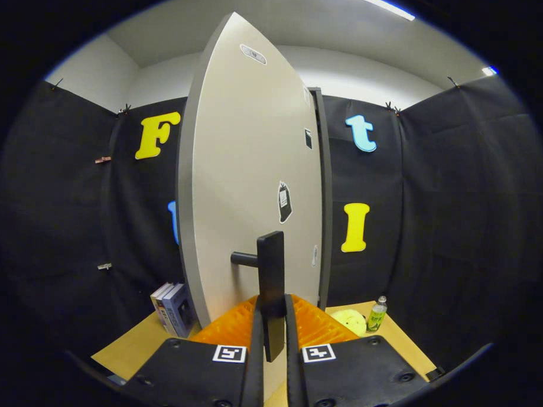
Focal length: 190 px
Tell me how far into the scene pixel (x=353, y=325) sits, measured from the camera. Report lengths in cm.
Approx. 53.8 centimeters.
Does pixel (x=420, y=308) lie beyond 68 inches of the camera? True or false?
False.
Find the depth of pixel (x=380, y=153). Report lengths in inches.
Approx. 39.7 inches.
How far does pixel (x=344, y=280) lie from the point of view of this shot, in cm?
Approx. 101.9 centimeters.
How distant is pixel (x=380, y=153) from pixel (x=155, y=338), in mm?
Approx. 1570 millimeters.
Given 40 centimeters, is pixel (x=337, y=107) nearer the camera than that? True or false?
False.
